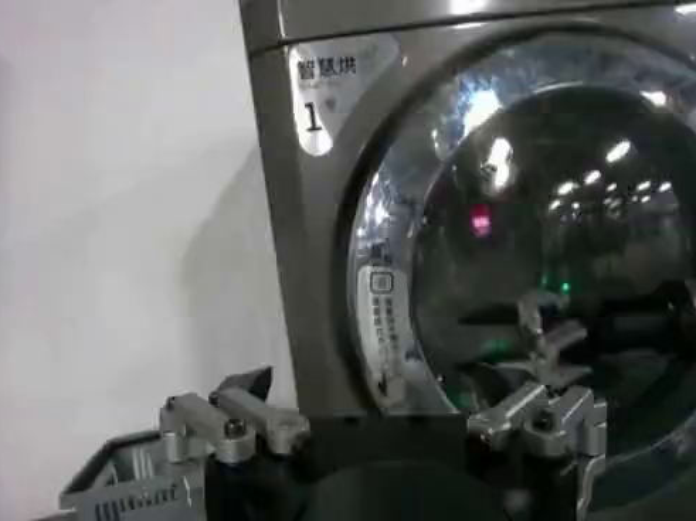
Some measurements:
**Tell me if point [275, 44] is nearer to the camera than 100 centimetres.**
yes

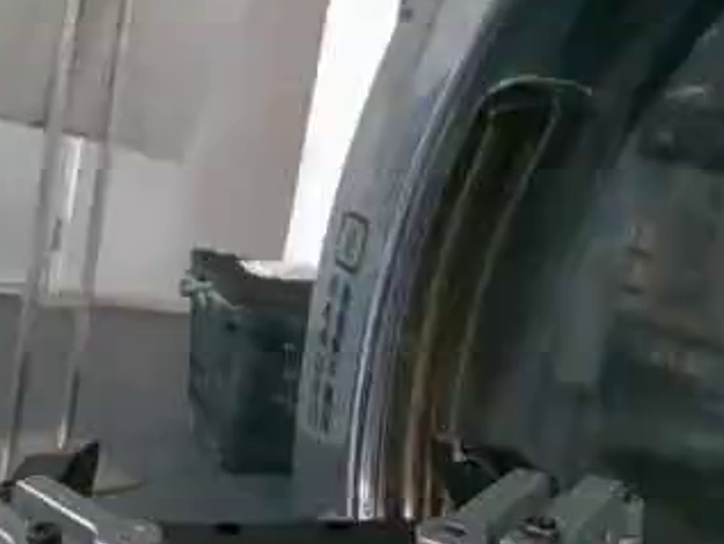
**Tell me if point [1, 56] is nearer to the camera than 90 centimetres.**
no

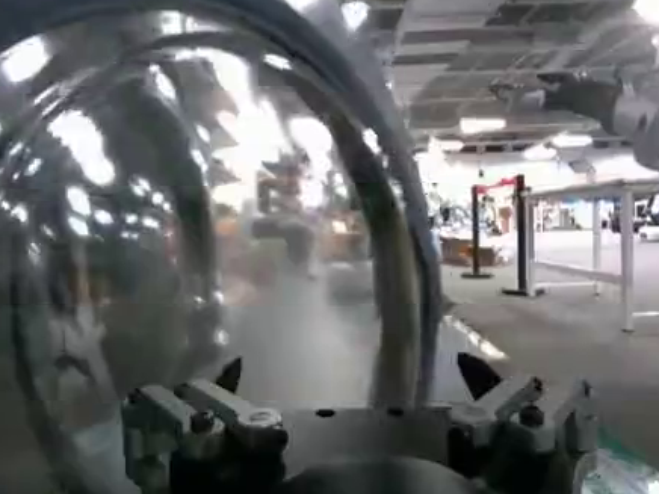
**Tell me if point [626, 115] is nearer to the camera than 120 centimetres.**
yes

